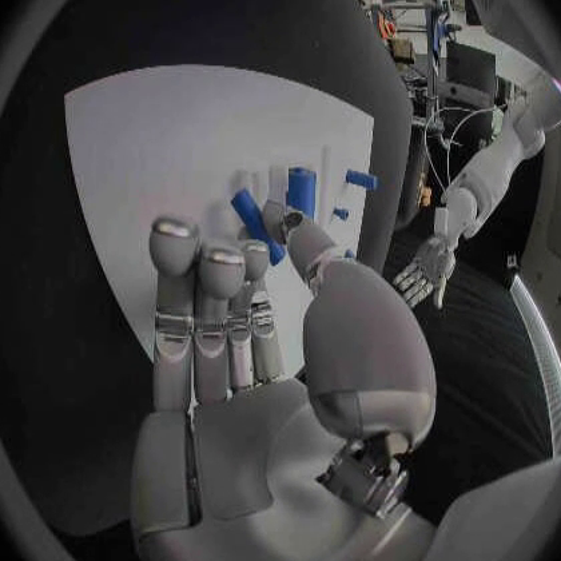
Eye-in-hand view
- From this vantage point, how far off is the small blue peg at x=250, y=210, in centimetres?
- Around 13.4 cm.
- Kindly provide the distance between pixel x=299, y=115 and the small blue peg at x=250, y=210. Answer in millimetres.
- Somewhere around 95 mm.
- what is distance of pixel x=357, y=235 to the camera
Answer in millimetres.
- 348 mm.
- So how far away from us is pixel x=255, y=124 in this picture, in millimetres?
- 124 mm.
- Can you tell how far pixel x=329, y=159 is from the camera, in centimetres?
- Somewhere near 19.6 cm.
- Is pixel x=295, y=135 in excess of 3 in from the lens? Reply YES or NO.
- YES
